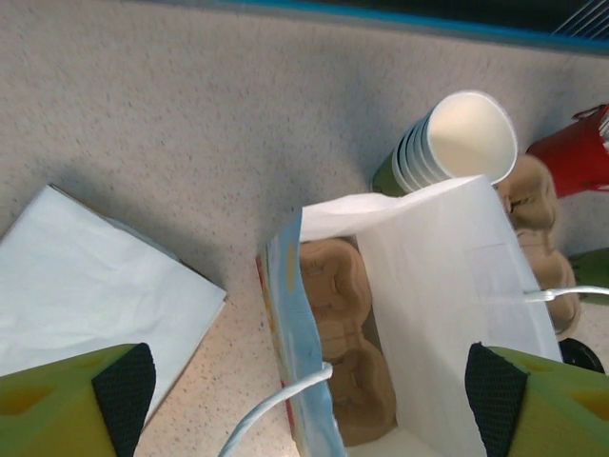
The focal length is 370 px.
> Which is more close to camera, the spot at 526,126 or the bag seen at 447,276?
The nearer to the camera, of the spot at 526,126 and the bag seen at 447,276, is the bag seen at 447,276.
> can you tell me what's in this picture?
a gripper is over a speckled countertop with an open paper bag holding a brown cardboard carrier, plus a stack of paper cups, another carrier, a red container and something flat and white on the left.
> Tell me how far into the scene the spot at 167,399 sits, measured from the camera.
The spot at 167,399 appears at a camera distance of 39.7 cm.
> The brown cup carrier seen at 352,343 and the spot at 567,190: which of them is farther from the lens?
Between the brown cup carrier seen at 352,343 and the spot at 567,190, the more distant from the lens is the spot at 567,190.
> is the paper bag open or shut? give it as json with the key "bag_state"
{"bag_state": "open"}
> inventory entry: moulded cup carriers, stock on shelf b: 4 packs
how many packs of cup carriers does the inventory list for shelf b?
it lists 4 packs.
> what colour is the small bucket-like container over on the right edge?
it's red.
